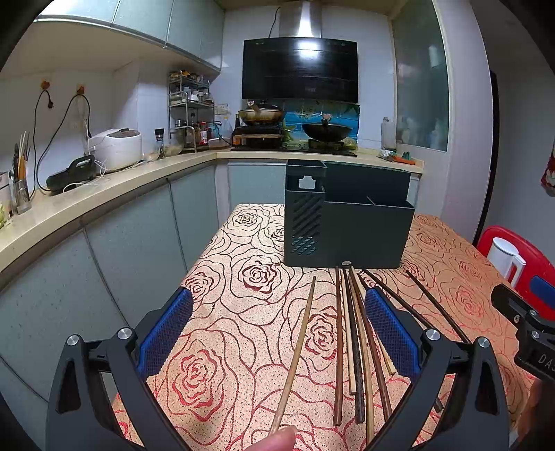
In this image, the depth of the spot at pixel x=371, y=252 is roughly 32.2 cm.
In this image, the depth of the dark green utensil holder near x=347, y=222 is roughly 30.3 cm.
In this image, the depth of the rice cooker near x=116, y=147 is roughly 71.5 cm.
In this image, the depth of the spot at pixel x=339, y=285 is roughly 29.9 cm.
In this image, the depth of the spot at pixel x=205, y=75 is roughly 130.1 cm.
